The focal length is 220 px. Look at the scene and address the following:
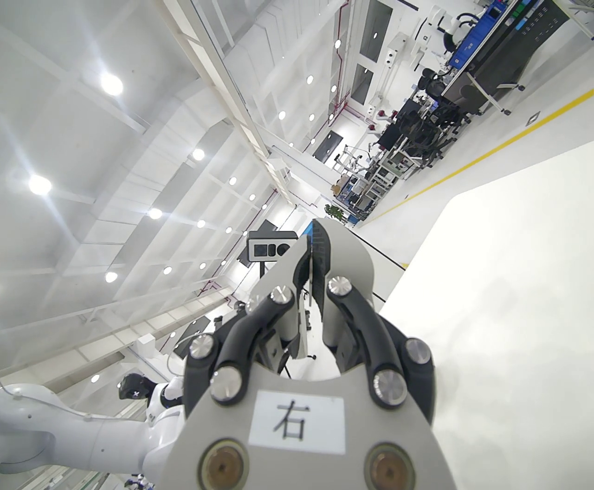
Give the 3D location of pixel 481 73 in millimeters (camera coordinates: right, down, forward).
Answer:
(2013, -1659, 2197)

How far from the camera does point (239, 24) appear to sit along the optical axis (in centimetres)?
343.2

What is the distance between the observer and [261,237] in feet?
0.913

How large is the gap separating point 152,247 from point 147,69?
3.008 m

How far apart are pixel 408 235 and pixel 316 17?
15.838 ft

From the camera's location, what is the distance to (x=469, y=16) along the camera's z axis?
2.404 metres

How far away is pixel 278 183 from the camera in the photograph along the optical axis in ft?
20.801

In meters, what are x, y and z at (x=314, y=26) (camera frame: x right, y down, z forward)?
(0.423, -4.155, 4.405)

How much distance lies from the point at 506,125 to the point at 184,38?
12.309 feet

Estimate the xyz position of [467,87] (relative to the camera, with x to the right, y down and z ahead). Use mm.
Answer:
(2386, -1941, 2876)

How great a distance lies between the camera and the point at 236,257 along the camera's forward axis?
21.895 ft

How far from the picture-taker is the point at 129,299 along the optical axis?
14.349 ft

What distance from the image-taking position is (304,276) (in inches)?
4.12

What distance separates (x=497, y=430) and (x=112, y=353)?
588.3 cm

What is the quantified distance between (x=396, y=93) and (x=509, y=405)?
7.494 m

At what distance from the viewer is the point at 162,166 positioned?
3.451 m

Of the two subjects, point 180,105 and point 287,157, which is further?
point 287,157

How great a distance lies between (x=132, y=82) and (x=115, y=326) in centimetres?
468.5

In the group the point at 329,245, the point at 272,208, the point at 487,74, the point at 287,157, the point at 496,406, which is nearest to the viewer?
the point at 329,245

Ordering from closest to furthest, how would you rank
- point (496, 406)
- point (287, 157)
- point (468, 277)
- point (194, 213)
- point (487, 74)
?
point (496, 406) < point (468, 277) < point (487, 74) < point (194, 213) < point (287, 157)

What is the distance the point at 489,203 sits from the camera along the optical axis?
390 mm

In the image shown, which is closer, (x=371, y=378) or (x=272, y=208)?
(x=371, y=378)

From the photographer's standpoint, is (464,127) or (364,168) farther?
(364,168)
